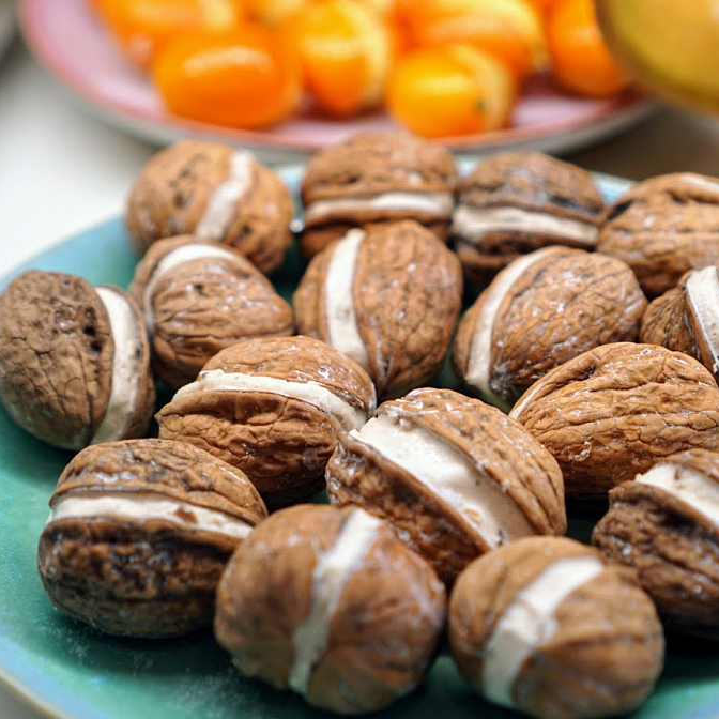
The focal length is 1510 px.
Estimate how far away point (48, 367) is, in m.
0.30
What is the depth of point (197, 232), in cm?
33.5
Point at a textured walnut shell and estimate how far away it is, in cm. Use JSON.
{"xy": [717, 553], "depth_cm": 24.7}
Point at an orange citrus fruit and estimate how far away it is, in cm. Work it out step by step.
Pixel: (228, 77)
Edges: (152, 69), (301, 85)
Apparent size = √((301 − 152)² + (85 − 69)²) = 150 px
Real size ≈ 4.1 cm
Depth = focal length × real size / apparent size = 1510 × 4.1 / 150 = 41.3 cm
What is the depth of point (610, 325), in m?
0.30
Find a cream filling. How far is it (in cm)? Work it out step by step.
Pixel: (146, 511)
Edges: (56, 503), (250, 524)
Apparent size = √((250 − 56)² + (524 − 503)²) = 195 px
Real size ≈ 3.3 cm
Depth = focal length × real size / apparent size = 1510 × 3.3 / 195 = 25.6 cm
